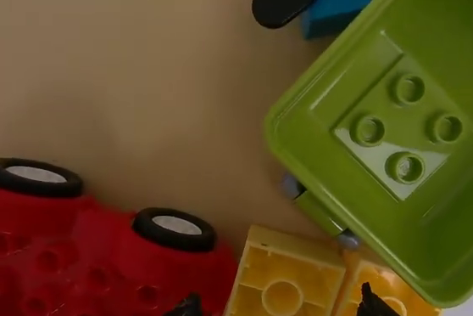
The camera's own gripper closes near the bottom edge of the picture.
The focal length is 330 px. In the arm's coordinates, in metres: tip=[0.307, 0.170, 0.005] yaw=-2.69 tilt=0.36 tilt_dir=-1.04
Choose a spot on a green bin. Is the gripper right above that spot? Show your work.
Green bin: pixel (405, 159)
Going straight down, the gripper lands at: (279, 303)
Error right in the image ≈ 0.038 m
Error up in the image ≈ 0.043 m
Image right, in the arm's axes = (cos(yaw), sin(yaw)) = (cos(-2.69), sin(-2.69)) = (-0.900, -0.436)
Image up, in the arm's axes = (-sin(yaw), cos(yaw)) = (0.436, -0.900)
Move = error right × image right + error up × image up = 0.038 × (-0.900, -0.436) + 0.043 × (0.436, -0.900) = (-0.015, -0.055) m
New position = tip + move = (0.307, 0.170) + (-0.015, -0.055) = (0.292, 0.115) m
Length of the move = √((-0.015)² + (-0.055)²) = 0.057 m
Lined up (within 0.02 m)? 0.057 ≥ 0.02, so no
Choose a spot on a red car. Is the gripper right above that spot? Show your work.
Red car: pixel (101, 282)
Going straight down, the gripper lands at: (279, 303)
Error right in the image ≈ -0.055 m
Error up in the image ≈ 0.006 m
Image right, in the arm's axes = (cos(yaw), sin(yaw)) = (cos(-2.69), sin(-2.69)) = (-0.900, -0.436)
Image up, in the arm's axes = (-sin(yaw), cos(yaw)) = (0.436, -0.900)
Move = error right × image right + error up × image up = -0.055 × (-0.900, -0.436) + 0.006 × (0.436, -0.900) = (0.052, 0.019) m
New position = tip + move = (0.307, 0.170) + (0.052, 0.019) = (0.359, 0.189) m
Length of the move = √(0.052² + 0.019²) = 0.055 m
Lined up (within 0.02 m)? 0.055 ≥ 0.02, so no
